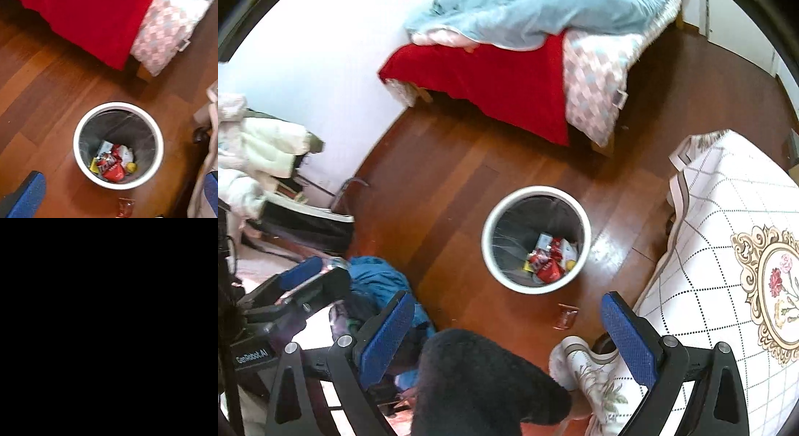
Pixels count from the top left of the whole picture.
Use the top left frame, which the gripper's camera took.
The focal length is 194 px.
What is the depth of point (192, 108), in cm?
97.1
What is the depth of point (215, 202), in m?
0.095
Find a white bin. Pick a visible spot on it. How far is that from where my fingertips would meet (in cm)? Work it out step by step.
Where the fingertips would meet: pixel (123, 166), depth ≈ 13.1 cm
White bin: pixel (80, 151), depth ≈ 52.0 cm
Ahead = object depth - fingertip depth = 52.0 - 13.1 = 38.9 cm
Right of the fingertips ≈ -11.9 cm
Down from the fingertips ≈ 6.4 cm
Total distance = √(ahead² + right² + down²) = √(38.9² + (-11.9)² + 6.4²) = 41.2 cm
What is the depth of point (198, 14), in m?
0.601
